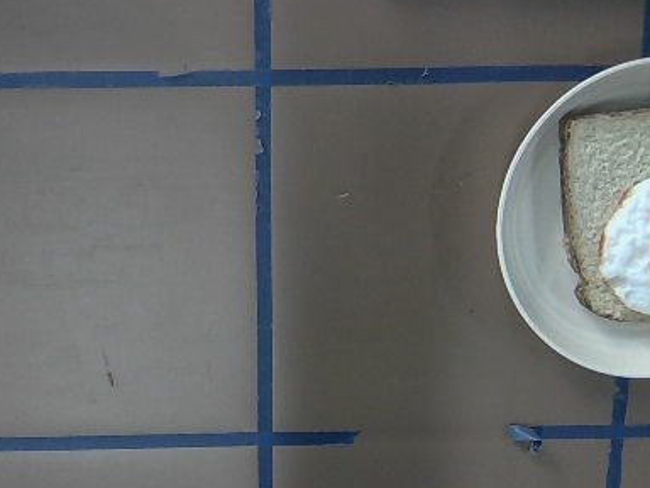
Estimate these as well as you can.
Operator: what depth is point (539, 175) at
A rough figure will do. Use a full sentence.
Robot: By my estimate, point (539, 175) is 0.50 m from the camera.
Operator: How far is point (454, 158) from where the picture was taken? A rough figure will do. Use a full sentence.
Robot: Along the camera's viewing axis, point (454, 158) is 0.51 m out.
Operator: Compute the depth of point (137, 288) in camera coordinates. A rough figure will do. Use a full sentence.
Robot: The distance between the lens and point (137, 288) is 0.50 m.
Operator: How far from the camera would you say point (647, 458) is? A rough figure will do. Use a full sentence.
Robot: Seen from the camera, point (647, 458) lies at a depth of 0.55 m.
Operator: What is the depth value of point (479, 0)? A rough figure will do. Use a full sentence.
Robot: The distance from the camera to point (479, 0) comes out to 0.49 m.
